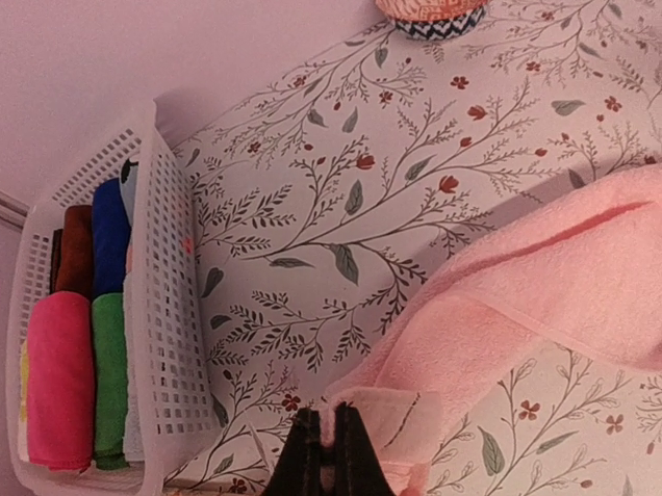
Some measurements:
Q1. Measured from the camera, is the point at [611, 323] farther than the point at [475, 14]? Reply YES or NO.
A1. NO.

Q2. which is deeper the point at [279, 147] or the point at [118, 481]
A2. point at [279, 147]

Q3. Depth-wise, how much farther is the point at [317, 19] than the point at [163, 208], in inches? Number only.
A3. 2.1

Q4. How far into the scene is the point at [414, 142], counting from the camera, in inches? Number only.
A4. 11.0

